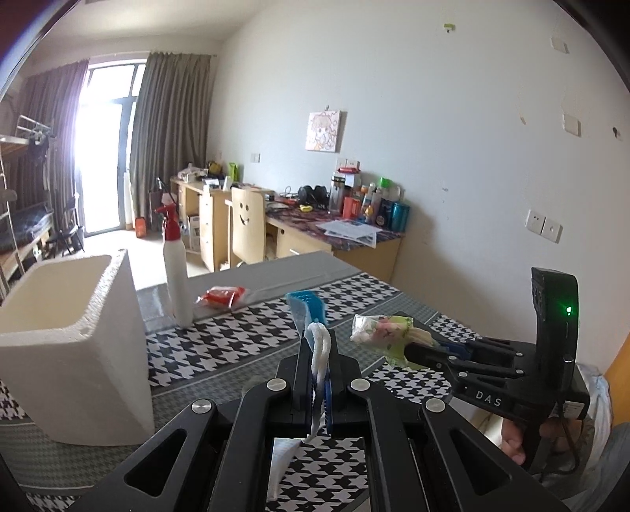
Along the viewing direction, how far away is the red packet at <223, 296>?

0.42 meters from the camera.

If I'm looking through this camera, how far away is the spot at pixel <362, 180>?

Depth: 1.35 meters.

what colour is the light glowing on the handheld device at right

Green

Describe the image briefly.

A black gripper is over a table with a houndstooth-patterned cloth, a white foam box and a spray bottle, while a second handheld gripper holds a packet at right, with desks and curtains behind.

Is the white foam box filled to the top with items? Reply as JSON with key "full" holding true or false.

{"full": false}

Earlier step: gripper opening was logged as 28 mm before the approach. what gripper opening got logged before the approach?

28 mm

